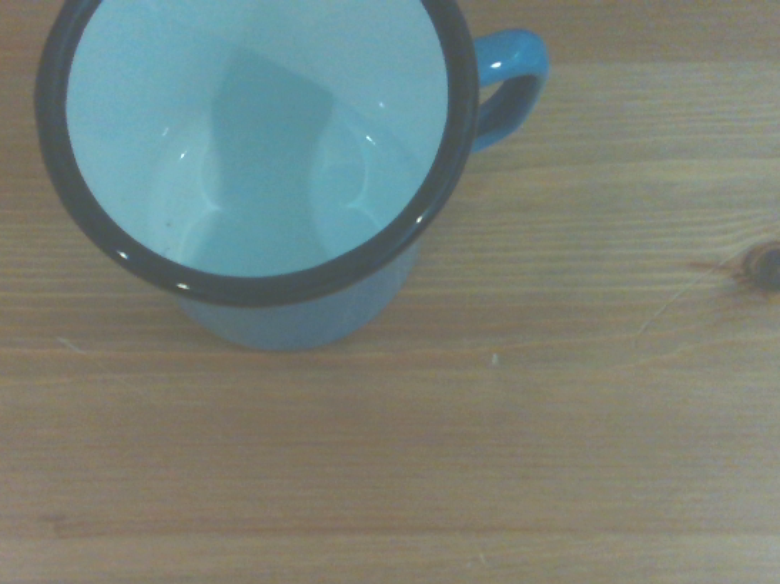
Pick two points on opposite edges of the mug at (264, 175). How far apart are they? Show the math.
Actual size ≈ 8.4 cm
Opposite edges: (50, 175), (459, 175)
Size in pixels = 459 − 50 = 409 px
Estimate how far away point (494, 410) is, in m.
0.240
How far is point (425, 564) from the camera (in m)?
0.234
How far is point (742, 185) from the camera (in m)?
0.248
